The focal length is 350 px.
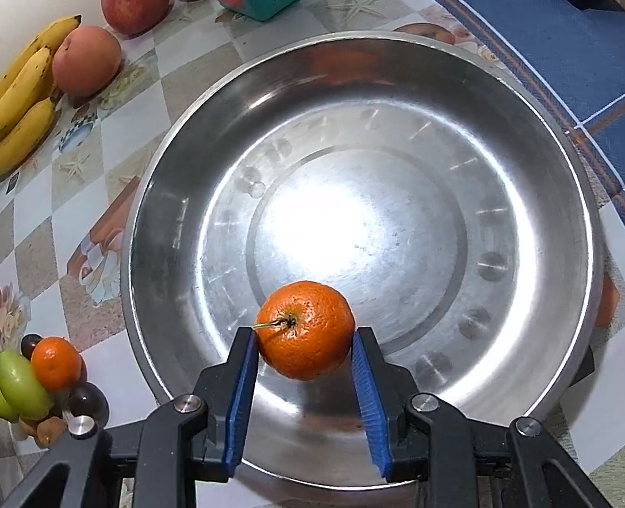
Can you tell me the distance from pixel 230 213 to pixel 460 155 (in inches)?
5.23

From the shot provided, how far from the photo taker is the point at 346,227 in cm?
18.1

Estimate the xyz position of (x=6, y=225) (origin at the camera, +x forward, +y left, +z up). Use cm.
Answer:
(25.9, 31.3, 2.8)

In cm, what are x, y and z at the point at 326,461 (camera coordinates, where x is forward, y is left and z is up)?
(13.5, -0.7, -9.0)

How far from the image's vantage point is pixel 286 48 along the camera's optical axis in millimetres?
181

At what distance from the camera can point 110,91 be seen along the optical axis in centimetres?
26.5

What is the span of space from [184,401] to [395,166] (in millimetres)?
154

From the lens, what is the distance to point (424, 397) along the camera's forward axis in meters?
0.079

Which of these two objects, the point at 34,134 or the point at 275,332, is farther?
the point at 34,134

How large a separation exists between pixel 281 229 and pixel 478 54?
0.569ft

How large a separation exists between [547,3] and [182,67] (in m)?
0.315

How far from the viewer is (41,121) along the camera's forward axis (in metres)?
0.262

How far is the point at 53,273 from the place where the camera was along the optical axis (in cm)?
22.4

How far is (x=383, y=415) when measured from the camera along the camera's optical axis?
0.076m

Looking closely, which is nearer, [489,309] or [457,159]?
[489,309]

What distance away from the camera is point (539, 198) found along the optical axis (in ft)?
0.486

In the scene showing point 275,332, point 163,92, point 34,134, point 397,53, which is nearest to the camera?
point 275,332

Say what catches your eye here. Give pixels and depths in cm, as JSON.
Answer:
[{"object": "steel bowl", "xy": [556, 173], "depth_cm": 13.6}]
